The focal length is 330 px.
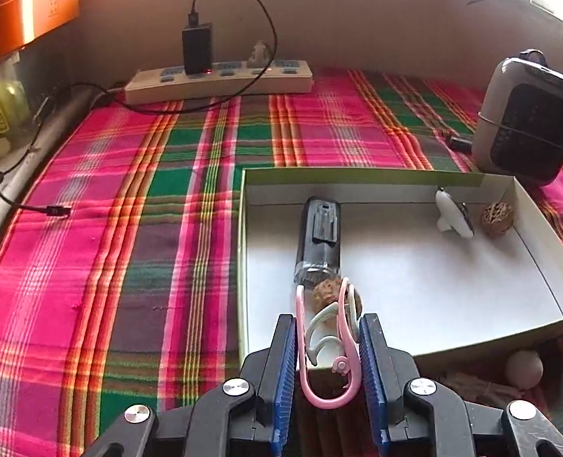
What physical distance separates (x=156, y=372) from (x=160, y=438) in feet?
0.373

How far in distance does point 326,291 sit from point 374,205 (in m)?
0.111

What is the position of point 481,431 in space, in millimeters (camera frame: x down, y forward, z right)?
(48, 56, 45)

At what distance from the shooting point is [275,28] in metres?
0.452

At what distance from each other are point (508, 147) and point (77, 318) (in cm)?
40.4

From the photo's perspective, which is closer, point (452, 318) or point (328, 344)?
point (328, 344)

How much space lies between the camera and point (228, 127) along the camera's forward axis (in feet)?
1.141

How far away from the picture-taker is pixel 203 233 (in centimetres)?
23.9

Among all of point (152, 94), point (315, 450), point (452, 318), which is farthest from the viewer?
point (152, 94)

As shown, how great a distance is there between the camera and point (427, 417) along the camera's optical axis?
6.4 cm

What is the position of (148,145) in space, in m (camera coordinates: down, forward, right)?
(-0.087, 0.322, -0.143)

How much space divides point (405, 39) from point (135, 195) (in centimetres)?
48.4

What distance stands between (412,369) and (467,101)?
0.531 metres

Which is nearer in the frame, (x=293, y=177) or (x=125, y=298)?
(x=125, y=298)

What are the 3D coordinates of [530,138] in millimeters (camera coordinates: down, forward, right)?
(-96, 255, 248)

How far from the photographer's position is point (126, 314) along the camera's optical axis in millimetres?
190

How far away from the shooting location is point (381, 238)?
0.770 feet

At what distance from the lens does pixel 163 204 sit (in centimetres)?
25.9

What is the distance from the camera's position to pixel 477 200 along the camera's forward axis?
262mm

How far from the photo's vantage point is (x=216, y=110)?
38.2 cm

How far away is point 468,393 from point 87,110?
0.550 metres

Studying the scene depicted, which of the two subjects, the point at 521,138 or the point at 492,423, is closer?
the point at 492,423

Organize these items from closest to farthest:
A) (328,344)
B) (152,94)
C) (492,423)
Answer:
(492,423), (328,344), (152,94)
